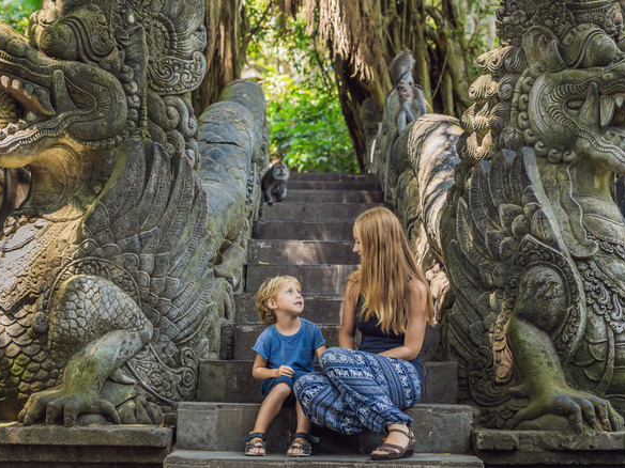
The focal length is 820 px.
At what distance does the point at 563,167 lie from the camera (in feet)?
12.5

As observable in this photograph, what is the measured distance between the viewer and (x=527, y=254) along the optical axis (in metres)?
3.64

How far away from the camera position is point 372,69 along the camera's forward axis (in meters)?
10.2

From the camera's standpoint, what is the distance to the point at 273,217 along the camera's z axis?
23.8 feet

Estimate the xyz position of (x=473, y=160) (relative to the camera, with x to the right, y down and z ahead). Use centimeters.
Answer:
(86, -39, 431)

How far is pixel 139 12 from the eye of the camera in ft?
13.2

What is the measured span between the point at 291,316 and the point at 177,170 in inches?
38.7

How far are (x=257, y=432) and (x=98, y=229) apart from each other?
1185 mm

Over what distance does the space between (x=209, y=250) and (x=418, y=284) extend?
3.98 feet

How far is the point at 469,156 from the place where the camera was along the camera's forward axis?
14.3 ft

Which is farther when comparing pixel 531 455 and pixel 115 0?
pixel 115 0

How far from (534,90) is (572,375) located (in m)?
1.35

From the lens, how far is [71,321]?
3.59 metres

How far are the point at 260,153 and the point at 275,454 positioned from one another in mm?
3891

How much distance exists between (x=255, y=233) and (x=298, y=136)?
6.57m

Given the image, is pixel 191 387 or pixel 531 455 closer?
pixel 531 455

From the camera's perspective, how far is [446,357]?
13.3 ft

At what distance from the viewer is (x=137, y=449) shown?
134 inches

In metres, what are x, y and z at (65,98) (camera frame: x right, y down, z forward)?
(-1.12, -0.62, 3.78)

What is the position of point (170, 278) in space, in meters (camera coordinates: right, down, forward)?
(-0.67, 0.21, 3.90)
